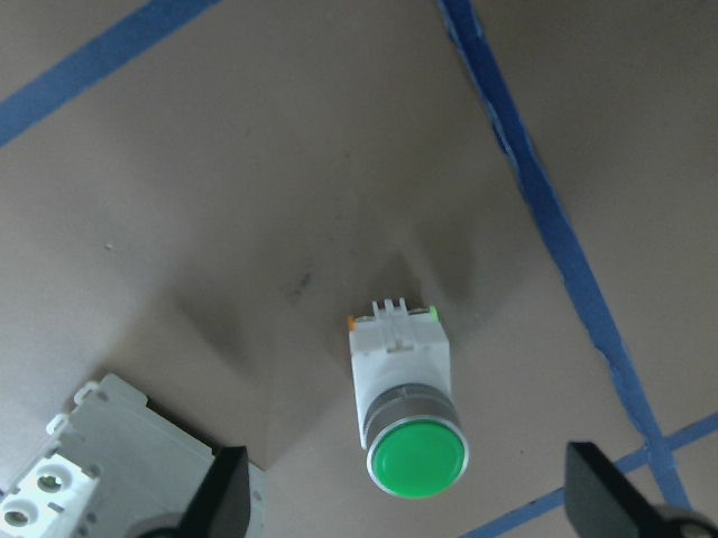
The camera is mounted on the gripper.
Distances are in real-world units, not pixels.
| the point at (189, 328) / the point at (51, 503) distance | 6.6 cm |
| nearer the camera, the point at (594, 462) or the point at (189, 328) | the point at (594, 462) |
| the point at (85, 451) / the point at (486, 129) distance | 16.3 cm |
| the point at (594, 462) to the point at (475, 84) dist | 11.4 cm |
| camera depth of the point at (475, 84) | 16.3 cm |
| the point at (51, 503) depth | 15.0 cm |
